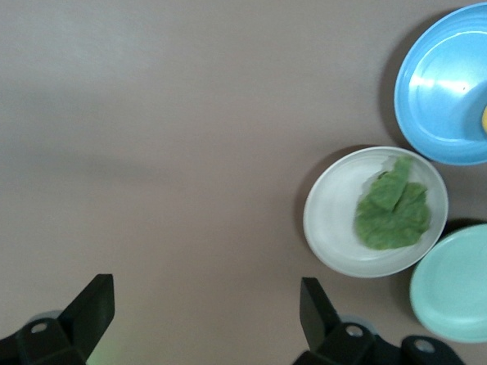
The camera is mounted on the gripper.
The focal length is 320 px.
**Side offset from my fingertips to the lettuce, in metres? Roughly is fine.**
Right by 0.24 m

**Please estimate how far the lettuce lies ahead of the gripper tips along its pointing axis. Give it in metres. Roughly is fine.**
Around 0.28 m

